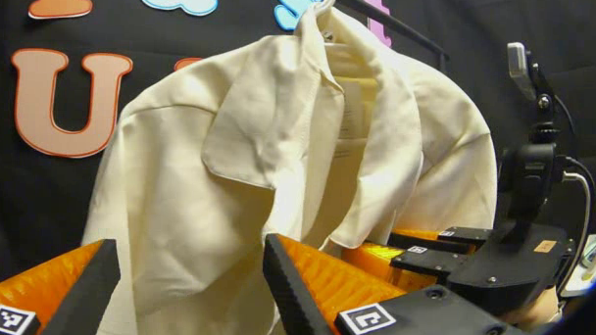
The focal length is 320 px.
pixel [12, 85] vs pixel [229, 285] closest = pixel [229, 285]
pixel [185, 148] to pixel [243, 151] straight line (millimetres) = 53
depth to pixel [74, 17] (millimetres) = 526
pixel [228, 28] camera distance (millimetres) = 745
